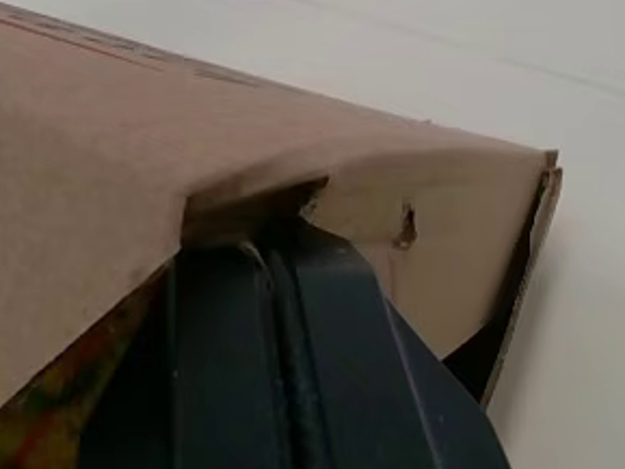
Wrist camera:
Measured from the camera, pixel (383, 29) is 37 cm away.
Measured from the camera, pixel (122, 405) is 7 cm away.
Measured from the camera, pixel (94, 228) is 7 cm away.
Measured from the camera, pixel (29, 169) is 7 cm away.
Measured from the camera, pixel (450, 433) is 7 cm away.
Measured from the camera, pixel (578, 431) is 22 cm away.
